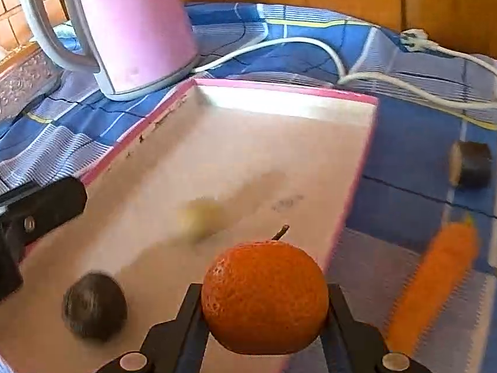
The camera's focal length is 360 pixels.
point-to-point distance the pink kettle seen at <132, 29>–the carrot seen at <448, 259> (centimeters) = 38.3
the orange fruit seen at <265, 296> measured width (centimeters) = 3.6
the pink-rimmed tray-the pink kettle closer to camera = pink-rimmed tray
